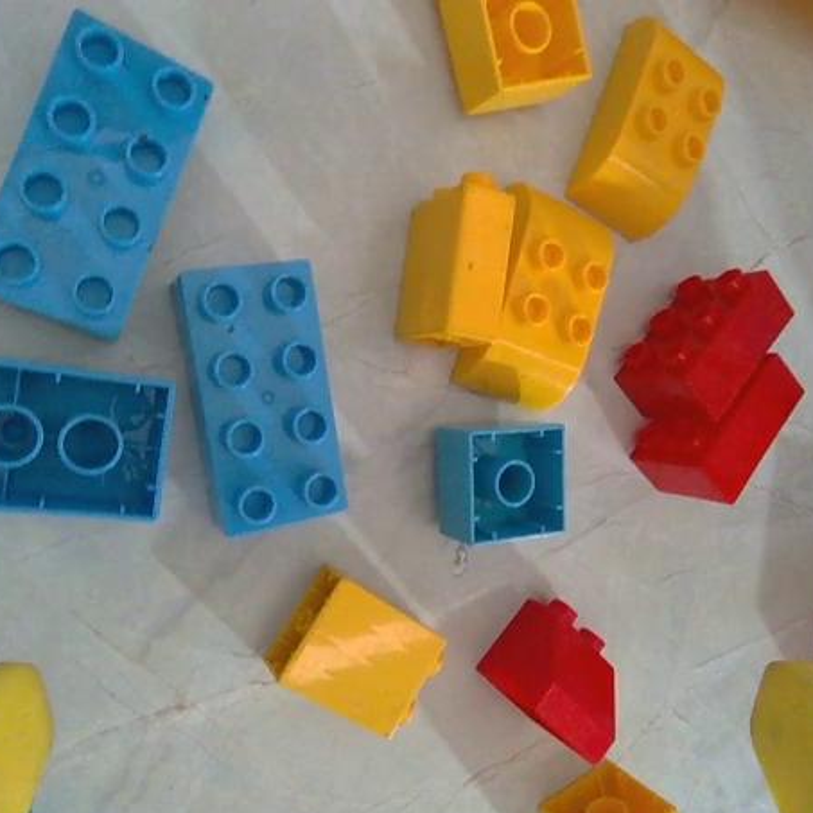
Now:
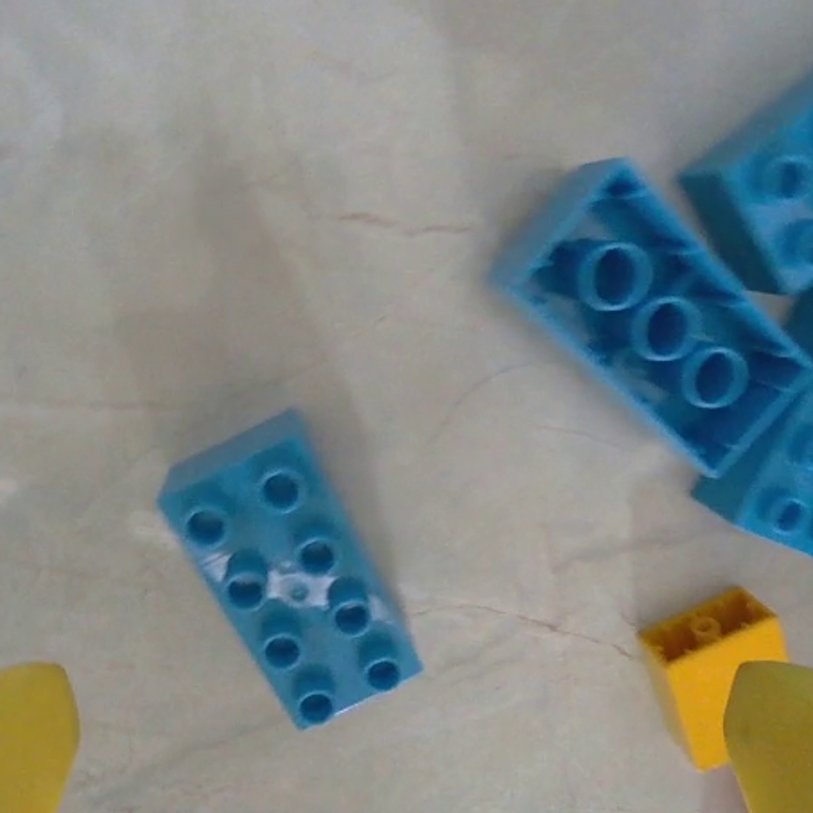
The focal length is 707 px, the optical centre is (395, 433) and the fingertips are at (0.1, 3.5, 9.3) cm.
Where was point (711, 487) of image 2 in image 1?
[214, 510]
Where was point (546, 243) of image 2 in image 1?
out of view
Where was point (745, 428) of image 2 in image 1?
[157, 463]
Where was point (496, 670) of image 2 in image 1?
[155, 775]
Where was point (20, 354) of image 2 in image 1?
out of view
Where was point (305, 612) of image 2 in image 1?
out of view
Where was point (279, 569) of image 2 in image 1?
out of view
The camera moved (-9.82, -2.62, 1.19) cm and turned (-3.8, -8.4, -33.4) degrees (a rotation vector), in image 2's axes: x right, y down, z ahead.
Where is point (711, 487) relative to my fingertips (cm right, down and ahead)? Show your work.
In image 1: (214, 510)
Lens distortion: small
Without the rotation = (214, 510) rotated by (3.8, 8.4, 33.4) degrees = (317, 384)
Shift in x = 317 - 711 = -394 px
Pixels from centre = 317 - 395 = -78 px
Depth = (focal length * move right - pixels from centre * move ahead) / shift = (707 * (-9.82) - (-78) * 1.19) / (-394) = (-6942.74 - (-92.82)) / (-394) = -6849.92 / (-394) = 17.4 cm
Right of the camera = (x - centre x) * depth / focal length = (711 - 395) * 17.4 / 707 = 7.8 cm
Down from the camera = (y - centre y) * depth / focal length = (487 - 433) * 17.4 / 707 = 1.3 cm
Offset = (right, down, depth) - fingertips = (7.8, 1.3, 17.4) - (0.1, 3.5, 9.3) = (7.7, -2.2, 8.1) cm
Between the fingers? no
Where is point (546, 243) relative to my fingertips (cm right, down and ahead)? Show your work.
In image 1: out of view, so can't triangulate
Depth ≈ 13.1 cm
Right of the camera = (x - centre x) * depth / focal length = (546 - 395) * 13.1 / 707 = 2.8 cm
Down from the camera = (y - centre y) * depth / focal length = (243 - 433) * 13.1 / 707 = -3.5 cm
Offset = (right, down, depth) - fingertips = (2.8, -3.5, 13.1) - (0.1, 3.5, 9.3) = (2.7, -7.0, 3.8) cm
Between the fingers? no
